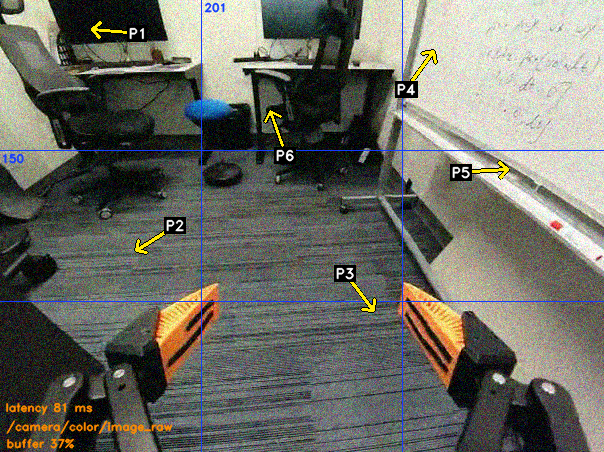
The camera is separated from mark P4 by 1.05 m.
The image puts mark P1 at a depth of 1.95 m.
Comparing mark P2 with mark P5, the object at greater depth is mark P2.
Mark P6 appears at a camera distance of 1.92 m.
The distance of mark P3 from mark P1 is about 2.96 m.
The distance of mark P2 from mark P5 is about 1.77 m.
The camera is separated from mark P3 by 1.12 m.
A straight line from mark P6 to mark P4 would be 1.20 m long.
